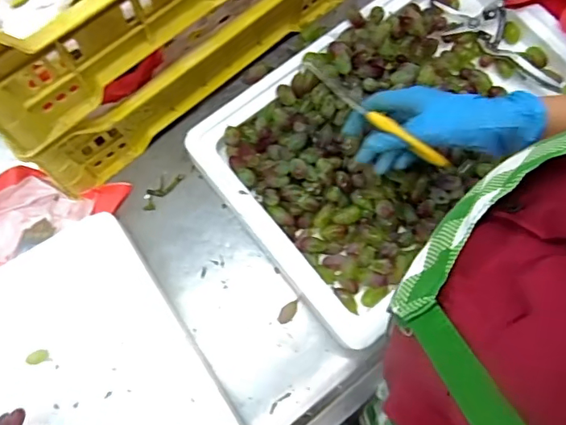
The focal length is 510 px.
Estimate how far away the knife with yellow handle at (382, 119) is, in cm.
46.1
